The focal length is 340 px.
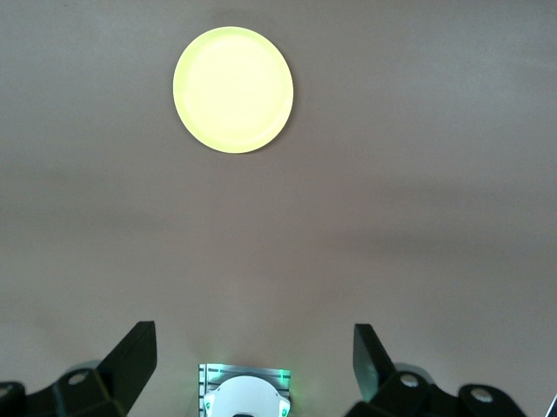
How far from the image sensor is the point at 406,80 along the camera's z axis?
1.700ft

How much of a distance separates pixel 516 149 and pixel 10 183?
2.840 feet

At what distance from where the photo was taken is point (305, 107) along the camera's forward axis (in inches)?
21.06

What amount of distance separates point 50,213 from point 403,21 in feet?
2.202

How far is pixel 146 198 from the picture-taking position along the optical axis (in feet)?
1.936

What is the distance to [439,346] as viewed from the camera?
0.680 meters

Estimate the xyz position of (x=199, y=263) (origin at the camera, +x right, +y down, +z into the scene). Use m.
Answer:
(-0.151, 0.101, 0.630)

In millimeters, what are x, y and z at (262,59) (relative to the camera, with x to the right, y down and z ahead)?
(-28, -228, 508)

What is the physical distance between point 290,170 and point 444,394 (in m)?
0.482

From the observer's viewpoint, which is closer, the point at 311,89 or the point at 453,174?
the point at 311,89

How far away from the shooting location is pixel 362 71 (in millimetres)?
516

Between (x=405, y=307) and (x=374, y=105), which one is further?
(x=405, y=307)

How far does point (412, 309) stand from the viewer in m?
0.653

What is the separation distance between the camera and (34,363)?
2.349 feet

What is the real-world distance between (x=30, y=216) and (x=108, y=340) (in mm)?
290

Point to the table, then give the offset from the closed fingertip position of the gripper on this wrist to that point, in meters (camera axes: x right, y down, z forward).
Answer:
[255,361], offset (-0.042, 0.260, 0.539)

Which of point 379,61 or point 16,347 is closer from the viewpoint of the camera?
point 379,61

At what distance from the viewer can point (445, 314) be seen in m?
0.655
